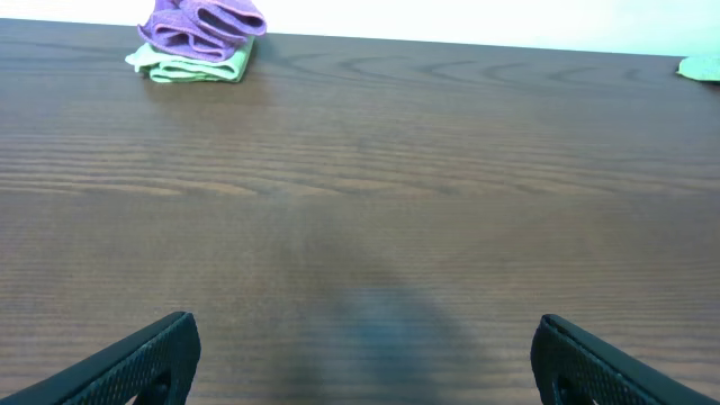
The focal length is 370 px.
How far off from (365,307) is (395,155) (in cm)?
17.2

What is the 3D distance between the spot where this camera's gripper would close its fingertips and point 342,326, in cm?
14.9

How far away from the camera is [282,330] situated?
9.11 inches

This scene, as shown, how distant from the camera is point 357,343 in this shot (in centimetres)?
23.0

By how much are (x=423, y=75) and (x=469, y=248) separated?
11.50 inches

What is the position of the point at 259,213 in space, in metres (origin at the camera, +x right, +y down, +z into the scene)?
(-0.084, 0.008, 0.298)

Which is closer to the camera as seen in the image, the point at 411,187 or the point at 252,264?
the point at 252,264

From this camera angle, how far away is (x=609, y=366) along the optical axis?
67 mm

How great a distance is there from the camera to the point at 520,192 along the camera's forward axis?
345 millimetres

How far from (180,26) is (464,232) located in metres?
0.362

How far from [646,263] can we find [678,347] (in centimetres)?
7.2

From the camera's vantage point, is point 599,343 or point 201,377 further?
point 201,377

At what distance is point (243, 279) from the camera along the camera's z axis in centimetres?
25.4

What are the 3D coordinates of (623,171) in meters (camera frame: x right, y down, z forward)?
(0.278, -0.034, 0.385)

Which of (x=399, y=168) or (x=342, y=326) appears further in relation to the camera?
(x=399, y=168)

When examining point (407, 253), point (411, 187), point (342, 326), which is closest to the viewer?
point (342, 326)

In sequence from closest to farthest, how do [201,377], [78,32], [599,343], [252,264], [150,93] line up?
[599,343]
[201,377]
[252,264]
[150,93]
[78,32]

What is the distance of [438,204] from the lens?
32.5 centimetres

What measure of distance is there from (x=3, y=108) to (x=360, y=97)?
1.205ft

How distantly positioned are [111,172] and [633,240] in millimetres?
458

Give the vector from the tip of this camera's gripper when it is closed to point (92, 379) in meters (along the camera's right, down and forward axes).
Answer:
(-0.045, -0.004, -0.034)

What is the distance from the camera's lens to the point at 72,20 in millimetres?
525

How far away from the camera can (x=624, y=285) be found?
280 millimetres

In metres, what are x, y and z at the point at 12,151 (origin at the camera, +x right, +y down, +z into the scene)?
(-0.311, -0.046, 0.322)

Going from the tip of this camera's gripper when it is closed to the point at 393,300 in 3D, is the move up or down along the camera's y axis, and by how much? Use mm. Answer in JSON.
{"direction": "down", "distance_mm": 34}

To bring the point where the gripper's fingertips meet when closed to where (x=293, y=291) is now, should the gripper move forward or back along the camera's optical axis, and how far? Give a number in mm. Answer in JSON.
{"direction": "forward", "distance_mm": 155}

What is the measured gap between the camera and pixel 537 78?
527 mm
